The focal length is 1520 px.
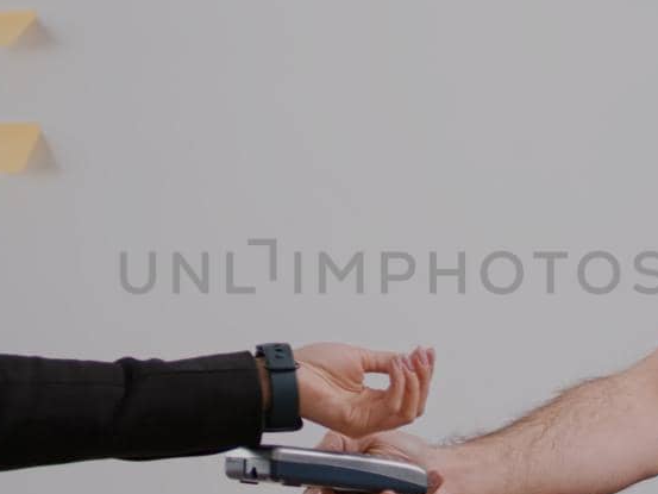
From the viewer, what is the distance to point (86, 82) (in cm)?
248

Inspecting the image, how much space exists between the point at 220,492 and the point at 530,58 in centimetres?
84

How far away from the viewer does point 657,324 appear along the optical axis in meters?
2.17

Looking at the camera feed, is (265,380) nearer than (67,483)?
Yes

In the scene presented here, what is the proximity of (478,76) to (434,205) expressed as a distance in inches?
8.0

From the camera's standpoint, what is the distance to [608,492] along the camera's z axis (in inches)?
59.8

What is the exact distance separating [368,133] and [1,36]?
0.63m

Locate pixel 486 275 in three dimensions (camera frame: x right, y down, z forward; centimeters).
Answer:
(23, 4, 226)

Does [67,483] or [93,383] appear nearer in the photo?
[93,383]

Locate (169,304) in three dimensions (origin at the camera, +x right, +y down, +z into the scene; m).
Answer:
(-0.26, 0.09, 2.45)

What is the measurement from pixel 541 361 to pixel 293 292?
1.34 ft

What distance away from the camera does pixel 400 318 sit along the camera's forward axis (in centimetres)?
231

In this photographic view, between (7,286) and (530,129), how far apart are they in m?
0.92

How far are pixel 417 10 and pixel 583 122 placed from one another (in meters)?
0.31

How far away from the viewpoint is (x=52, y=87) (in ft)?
8.20

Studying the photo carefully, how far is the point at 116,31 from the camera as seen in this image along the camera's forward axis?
2.46m

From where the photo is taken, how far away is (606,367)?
7.23ft

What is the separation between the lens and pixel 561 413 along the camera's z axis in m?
1.55

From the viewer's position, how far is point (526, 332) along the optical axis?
224 centimetres

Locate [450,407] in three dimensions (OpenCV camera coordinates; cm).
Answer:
(18, 24, 227)
